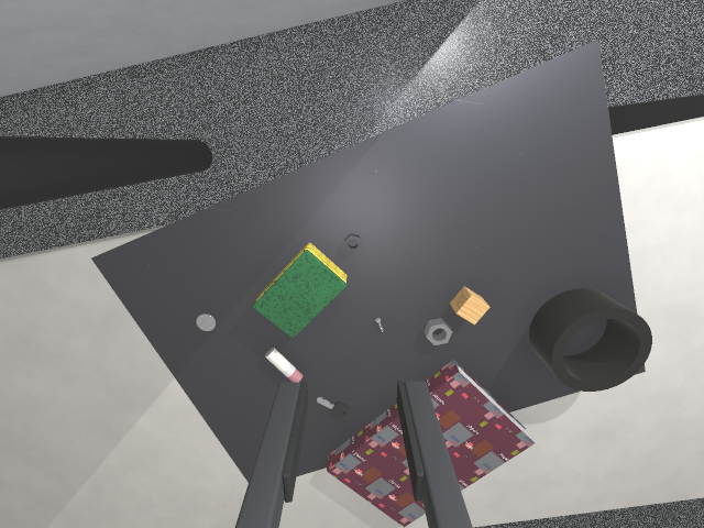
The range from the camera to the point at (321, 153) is 39.4 inches.
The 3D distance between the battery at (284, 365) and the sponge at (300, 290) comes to 4.3 inches.
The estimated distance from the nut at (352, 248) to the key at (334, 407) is 8.4 inches.
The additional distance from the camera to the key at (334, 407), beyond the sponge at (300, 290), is 3.3 inches.
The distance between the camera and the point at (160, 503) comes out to 19.5 inches.
